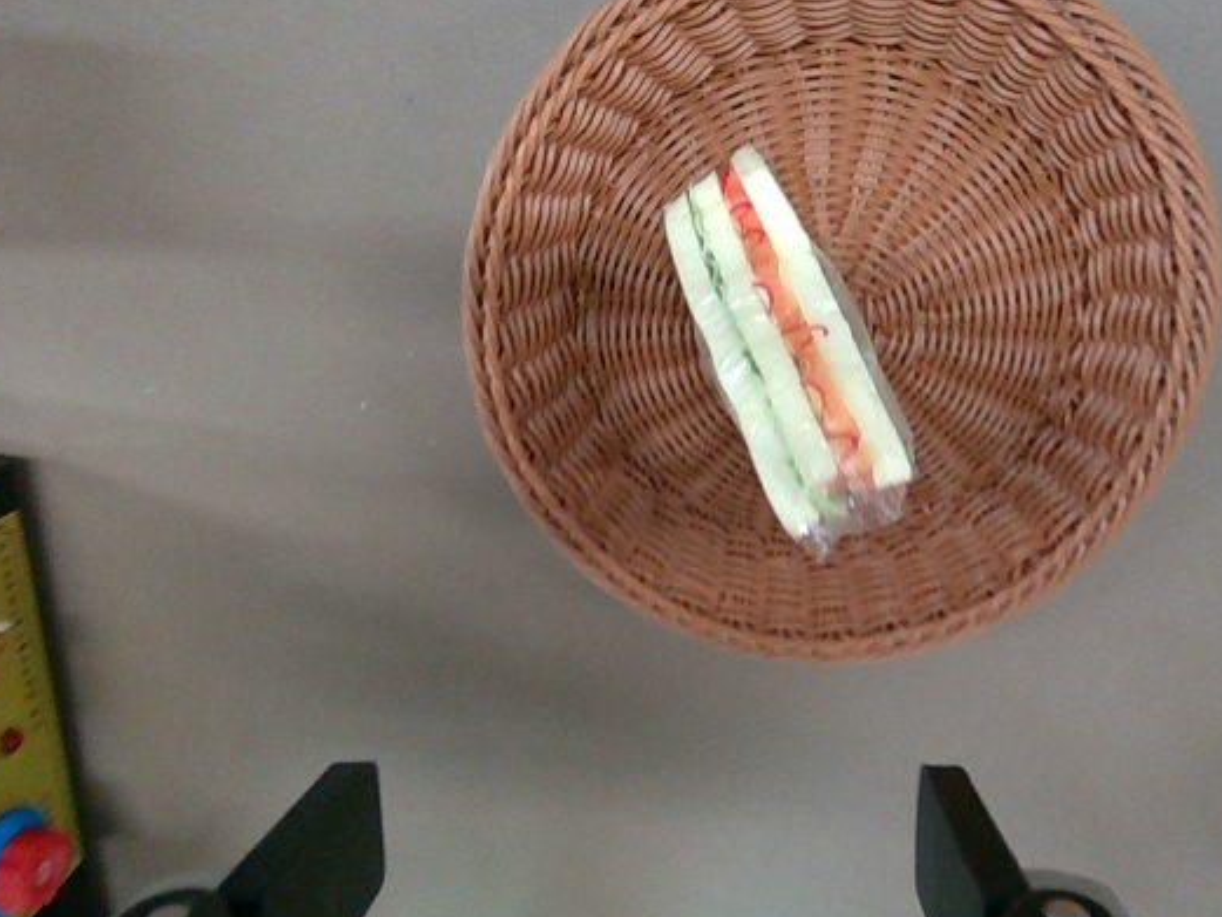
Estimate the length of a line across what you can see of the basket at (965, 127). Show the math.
Actual span ≈ 28.6 cm
Edge pixels: (465, 288), (1218, 288)
Span in pixels = 1218 − 465 = 753 px
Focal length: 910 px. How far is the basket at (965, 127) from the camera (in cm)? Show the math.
Depth = focal length × actual span ÷ span in pixels = 910 × 28.6 ÷ 753 = 34.6 cm
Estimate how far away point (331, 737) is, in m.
0.513
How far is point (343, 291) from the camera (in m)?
0.413
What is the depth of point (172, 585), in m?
0.478
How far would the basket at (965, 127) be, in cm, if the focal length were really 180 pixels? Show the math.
Depth = focal length × actual span ÷ span in pixels = 180 × 28.6 ÷ 753 = 6.8 cm
